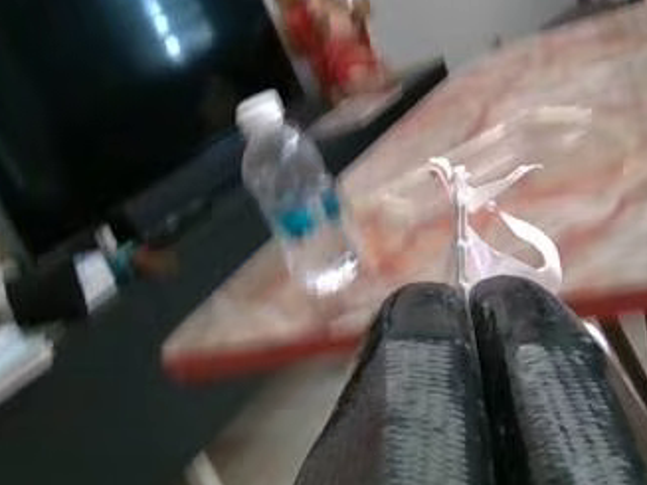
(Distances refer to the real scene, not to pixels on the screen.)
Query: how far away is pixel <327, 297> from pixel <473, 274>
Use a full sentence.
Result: Measured point to point, pixel <473, 274> and pixel <327, 297> are 503 mm apart.
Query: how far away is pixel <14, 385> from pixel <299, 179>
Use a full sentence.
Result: Measured point to point, pixel <299, 179> and pixel <14, 385> are 619 mm apart.
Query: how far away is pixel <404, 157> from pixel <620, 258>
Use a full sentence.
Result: Measured point to point, pixel <620, 258> and pixel <404, 157> are 453 mm apart.
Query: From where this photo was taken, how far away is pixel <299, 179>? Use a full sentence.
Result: The camera sees pixel <299, 179> at a depth of 582 mm.
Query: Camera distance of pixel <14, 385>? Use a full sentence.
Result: Along the camera's viewing axis, pixel <14, 385> is 1033 mm out.
